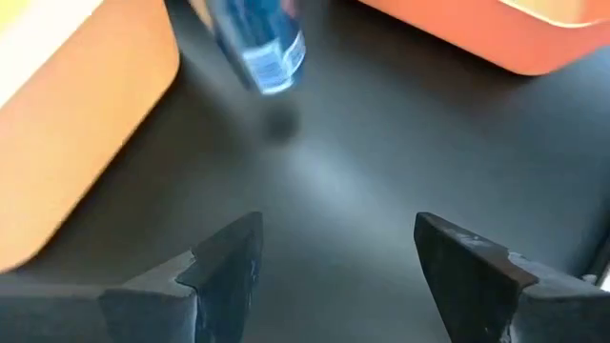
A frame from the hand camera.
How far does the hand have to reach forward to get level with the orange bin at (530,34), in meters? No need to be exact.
That'd be 0.17m.
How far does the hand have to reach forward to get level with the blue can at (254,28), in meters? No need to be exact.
That'd be 0.10m.
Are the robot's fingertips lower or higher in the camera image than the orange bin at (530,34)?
The robot's fingertips are lower in the camera image.
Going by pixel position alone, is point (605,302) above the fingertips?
No.
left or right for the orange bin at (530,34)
Right.
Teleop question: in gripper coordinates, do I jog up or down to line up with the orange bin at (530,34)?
It's up in the gripper's frame.
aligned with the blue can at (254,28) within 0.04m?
No
